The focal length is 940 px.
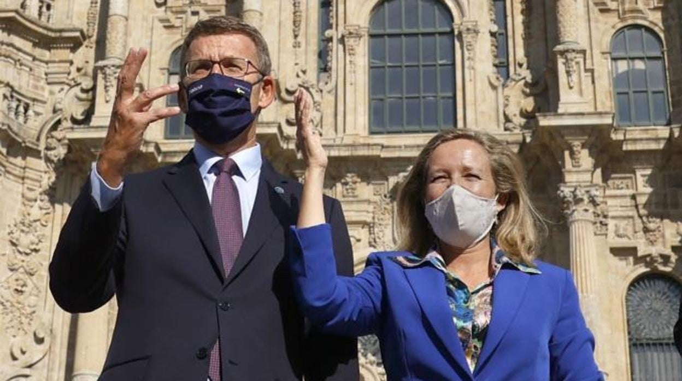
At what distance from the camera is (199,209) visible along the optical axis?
3.39m

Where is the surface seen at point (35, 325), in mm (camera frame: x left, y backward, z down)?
(4525, -13930, 1993)

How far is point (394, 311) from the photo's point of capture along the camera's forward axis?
3.34 m

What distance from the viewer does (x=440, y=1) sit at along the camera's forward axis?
587 inches

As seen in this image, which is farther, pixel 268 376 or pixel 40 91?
pixel 40 91

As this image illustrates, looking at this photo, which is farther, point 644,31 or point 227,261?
point 644,31

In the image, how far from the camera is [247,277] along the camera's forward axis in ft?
10.7

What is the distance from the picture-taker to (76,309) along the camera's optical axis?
3.20 m

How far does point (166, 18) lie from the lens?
51.5 feet

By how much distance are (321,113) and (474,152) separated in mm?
10879

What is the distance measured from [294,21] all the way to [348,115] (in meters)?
2.00

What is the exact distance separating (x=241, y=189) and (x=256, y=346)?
66cm

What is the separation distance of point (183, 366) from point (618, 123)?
11.9 metres

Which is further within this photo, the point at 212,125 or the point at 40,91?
the point at 40,91

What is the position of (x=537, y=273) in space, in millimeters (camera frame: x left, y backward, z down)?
(-720, -3449, 305)

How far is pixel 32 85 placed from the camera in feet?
49.8

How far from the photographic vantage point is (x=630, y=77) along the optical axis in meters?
14.2

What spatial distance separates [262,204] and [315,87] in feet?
36.8

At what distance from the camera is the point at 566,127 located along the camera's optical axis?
12906 millimetres

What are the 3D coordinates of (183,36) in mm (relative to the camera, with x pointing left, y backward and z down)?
(2618, -15633, -2564)

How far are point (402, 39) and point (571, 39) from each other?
2.66 meters
